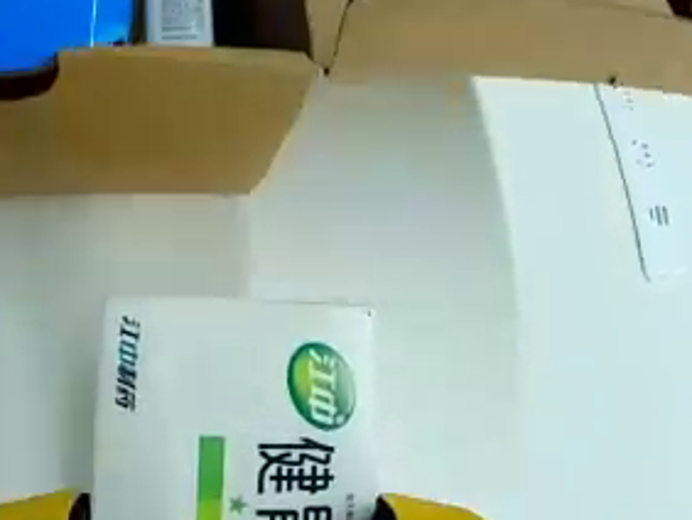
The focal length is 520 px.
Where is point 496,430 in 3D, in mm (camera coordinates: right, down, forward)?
(71, 75, 219)

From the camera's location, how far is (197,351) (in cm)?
10.5

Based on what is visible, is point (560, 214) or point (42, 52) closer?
point (42, 52)

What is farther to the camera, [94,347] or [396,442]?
[396,442]

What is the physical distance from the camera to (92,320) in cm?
16.8

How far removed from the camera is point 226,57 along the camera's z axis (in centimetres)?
10.9

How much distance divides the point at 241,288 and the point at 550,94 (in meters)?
0.223

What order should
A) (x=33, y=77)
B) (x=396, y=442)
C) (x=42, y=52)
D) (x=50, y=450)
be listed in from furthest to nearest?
1. (x=396, y=442)
2. (x=50, y=450)
3. (x=42, y=52)
4. (x=33, y=77)

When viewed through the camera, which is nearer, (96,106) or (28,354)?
(96,106)

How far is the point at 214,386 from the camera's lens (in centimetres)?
10.3

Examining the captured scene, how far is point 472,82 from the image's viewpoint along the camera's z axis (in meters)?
0.264

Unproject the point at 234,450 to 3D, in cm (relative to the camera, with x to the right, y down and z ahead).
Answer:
(-2.2, 4.0, 10.0)

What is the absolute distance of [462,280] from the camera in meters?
0.229

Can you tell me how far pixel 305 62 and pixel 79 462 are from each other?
0.149m

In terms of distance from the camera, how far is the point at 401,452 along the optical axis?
0.200 m

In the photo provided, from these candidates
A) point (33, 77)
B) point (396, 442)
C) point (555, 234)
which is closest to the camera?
point (33, 77)

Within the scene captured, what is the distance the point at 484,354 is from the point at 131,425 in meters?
0.167

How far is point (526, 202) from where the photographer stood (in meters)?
0.256

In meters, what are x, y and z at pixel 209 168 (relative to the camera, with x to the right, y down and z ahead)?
(-0.044, -0.031, 0.165)

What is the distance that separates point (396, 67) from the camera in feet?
0.386

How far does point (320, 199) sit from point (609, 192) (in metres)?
0.192

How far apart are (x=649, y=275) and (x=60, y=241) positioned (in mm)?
321

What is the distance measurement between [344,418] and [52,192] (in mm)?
136
